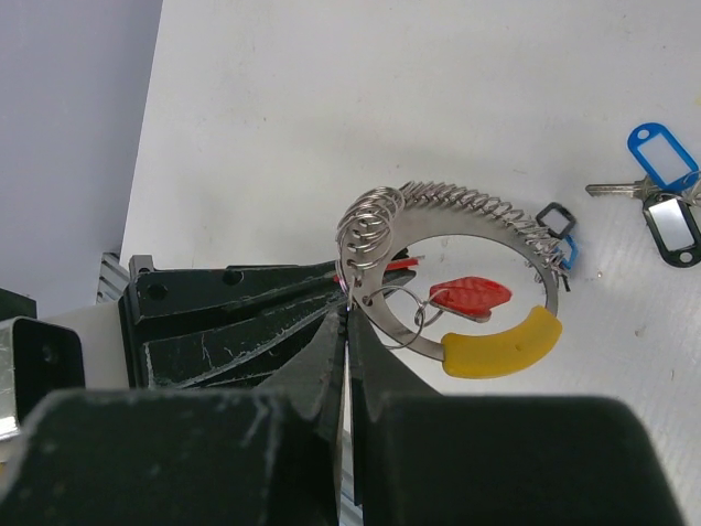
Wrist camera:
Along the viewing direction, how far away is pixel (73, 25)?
61.7 centimeters
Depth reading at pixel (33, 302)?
17.3 centimeters
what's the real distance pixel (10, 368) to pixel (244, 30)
49.3 centimeters
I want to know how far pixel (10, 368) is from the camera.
14.6 centimeters
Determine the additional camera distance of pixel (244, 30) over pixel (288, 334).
33.2 centimeters
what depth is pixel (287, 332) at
18.9 centimeters
